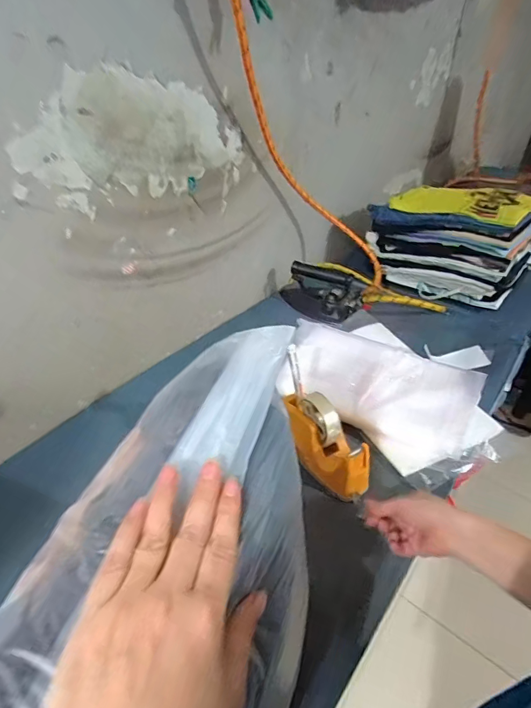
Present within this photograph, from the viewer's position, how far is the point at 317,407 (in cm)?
68.6

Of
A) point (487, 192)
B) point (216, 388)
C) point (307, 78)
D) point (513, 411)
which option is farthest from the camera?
point (513, 411)

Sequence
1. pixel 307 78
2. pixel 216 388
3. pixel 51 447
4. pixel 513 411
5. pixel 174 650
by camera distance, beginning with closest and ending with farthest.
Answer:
pixel 174 650, pixel 216 388, pixel 51 447, pixel 307 78, pixel 513 411

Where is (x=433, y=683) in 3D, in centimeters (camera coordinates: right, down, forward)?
(45.3, 88.9, 112.7)

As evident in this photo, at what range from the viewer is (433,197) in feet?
3.753

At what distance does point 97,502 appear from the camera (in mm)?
292

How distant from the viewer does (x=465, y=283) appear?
1113 millimetres

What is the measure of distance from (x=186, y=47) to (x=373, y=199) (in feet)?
3.343

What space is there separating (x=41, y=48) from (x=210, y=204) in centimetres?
38.0

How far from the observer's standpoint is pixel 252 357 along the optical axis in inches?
13.98

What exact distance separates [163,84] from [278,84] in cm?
40.4

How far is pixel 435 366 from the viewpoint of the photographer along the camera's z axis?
848 mm

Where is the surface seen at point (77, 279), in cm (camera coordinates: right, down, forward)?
(-30.6, -12.1, 68.0)

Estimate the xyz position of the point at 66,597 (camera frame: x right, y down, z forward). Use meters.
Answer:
(-0.110, 0.135, 0.232)

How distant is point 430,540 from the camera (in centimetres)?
51.4

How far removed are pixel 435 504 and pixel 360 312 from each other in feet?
1.828

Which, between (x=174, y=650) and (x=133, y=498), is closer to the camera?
(x=174, y=650)

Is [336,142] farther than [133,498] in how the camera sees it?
Yes

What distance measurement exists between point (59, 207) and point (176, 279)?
27.6 cm

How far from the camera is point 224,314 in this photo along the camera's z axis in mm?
1021

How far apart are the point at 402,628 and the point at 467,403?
0.851m

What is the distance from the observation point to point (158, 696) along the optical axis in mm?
187
